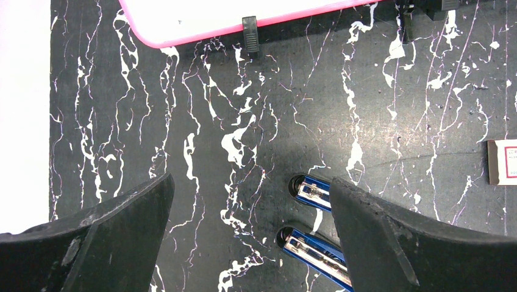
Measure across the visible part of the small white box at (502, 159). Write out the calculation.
Actual size ~ 3.8 cm
Endpoints: (502, 140), (502, 185)
Apparent size = 185 - 140 = 45 px
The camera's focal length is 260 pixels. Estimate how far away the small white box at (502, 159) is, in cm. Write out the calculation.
Depth = focal length * actual size / apparent size = 260 * 3.8 / 45 = 22.0 cm
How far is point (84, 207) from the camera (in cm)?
33.3
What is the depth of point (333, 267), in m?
0.236
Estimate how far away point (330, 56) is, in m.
0.265
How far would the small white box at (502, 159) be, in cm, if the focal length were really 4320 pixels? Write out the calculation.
Depth = focal length * actual size / apparent size = 4320 * 3.8 / 45 = 364.8 cm
